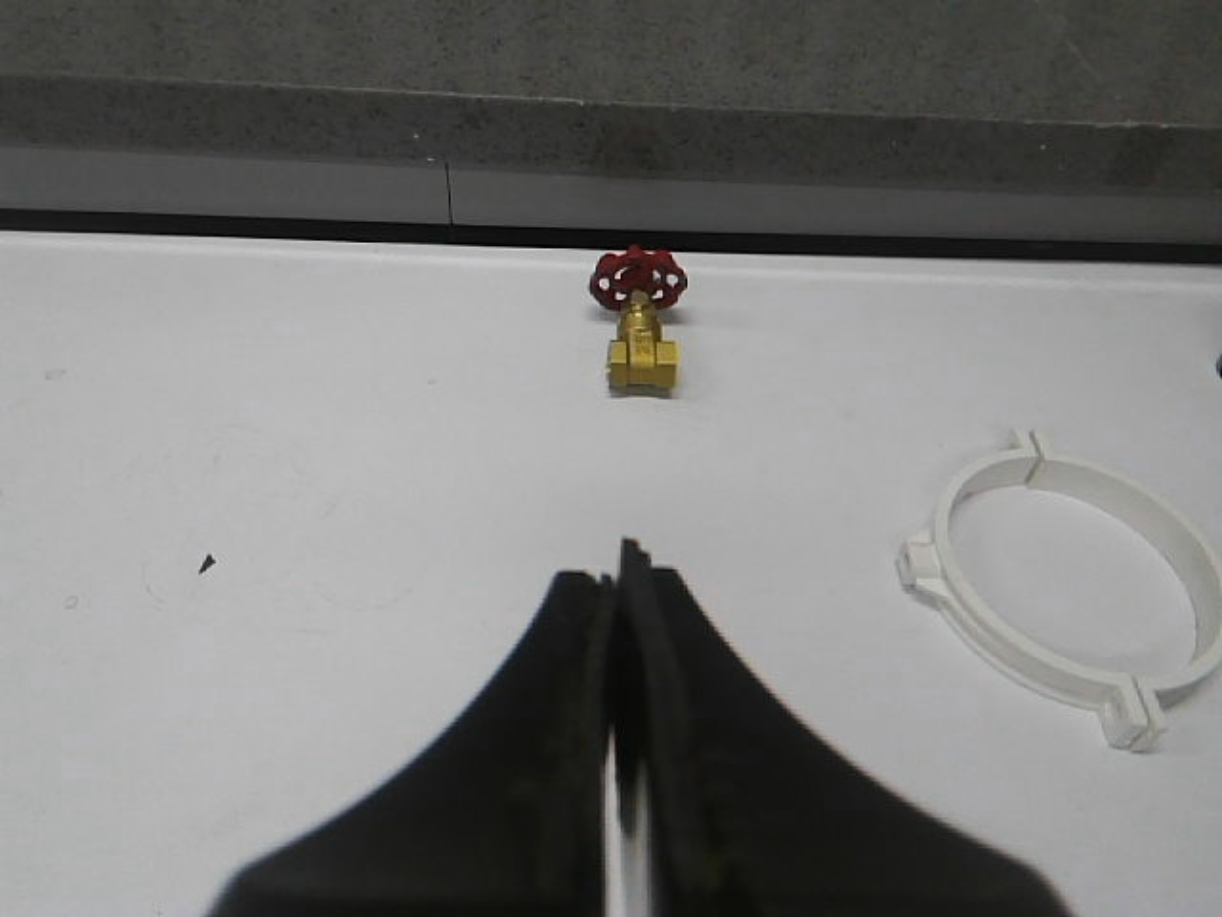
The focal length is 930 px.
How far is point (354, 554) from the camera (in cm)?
40.3
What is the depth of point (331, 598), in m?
0.387
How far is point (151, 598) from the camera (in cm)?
38.3
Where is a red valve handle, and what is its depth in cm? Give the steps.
Location: (652, 272)
Opposite edges: (590, 279), (685, 275)
Size in the image = √((685 - 590)² + (279 - 275)²) = 95 px
Actual size ≈ 5.1 cm
Distance from the camera = focal length × actual size / size in the image = 930 × 5.1 / 95 = 49.9 cm
